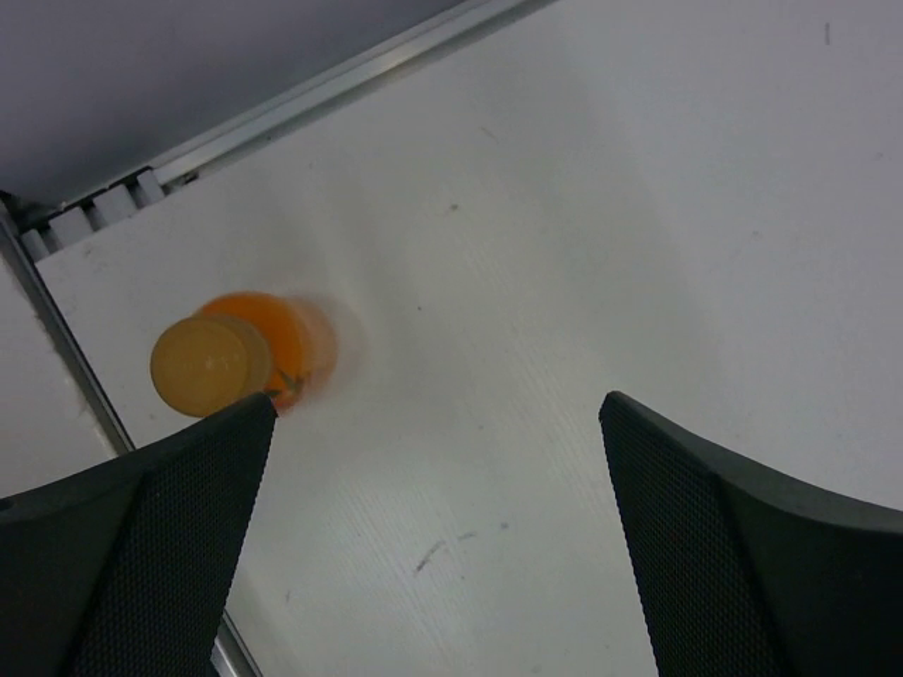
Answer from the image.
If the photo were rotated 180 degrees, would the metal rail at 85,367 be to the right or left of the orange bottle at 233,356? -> right
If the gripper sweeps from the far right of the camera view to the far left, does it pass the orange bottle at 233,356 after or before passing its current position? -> after
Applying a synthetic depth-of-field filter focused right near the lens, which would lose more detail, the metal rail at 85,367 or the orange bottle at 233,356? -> the metal rail
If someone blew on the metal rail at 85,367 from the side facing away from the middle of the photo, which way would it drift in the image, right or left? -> right
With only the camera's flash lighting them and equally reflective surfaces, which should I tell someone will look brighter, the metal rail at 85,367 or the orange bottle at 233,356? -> the orange bottle
